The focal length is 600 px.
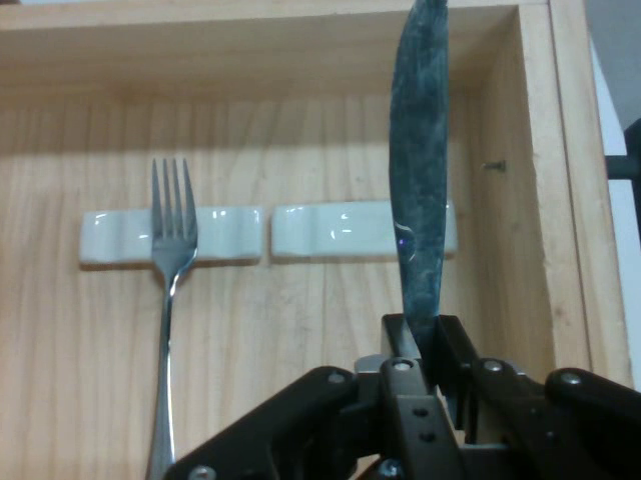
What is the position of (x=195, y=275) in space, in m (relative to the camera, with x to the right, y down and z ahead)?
(-0.078, 0.022, 0.378)

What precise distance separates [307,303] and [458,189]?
0.389 feet

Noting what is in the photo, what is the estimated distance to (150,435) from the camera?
35.5 centimetres

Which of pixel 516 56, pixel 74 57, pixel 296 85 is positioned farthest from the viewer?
pixel 296 85

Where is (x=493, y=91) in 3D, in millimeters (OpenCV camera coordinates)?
(102, -88, 362)

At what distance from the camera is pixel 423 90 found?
16.3 centimetres

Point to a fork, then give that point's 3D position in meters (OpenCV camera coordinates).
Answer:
[172, 261], at (-0.090, 0.013, 0.368)

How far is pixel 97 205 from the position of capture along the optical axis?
0.393m

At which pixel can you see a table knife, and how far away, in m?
(420, 180), 0.171 m

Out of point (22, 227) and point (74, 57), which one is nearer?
point (74, 57)

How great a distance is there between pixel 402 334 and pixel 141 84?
0.943ft

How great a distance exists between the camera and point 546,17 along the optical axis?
1.010 ft

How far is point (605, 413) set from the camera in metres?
0.121

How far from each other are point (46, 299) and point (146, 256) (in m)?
0.069

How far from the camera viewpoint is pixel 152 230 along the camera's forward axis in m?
0.376

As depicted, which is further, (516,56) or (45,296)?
(45,296)

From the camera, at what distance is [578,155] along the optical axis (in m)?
0.287

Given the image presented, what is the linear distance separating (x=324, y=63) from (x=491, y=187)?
126 mm

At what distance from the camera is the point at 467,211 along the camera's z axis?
1.239 feet
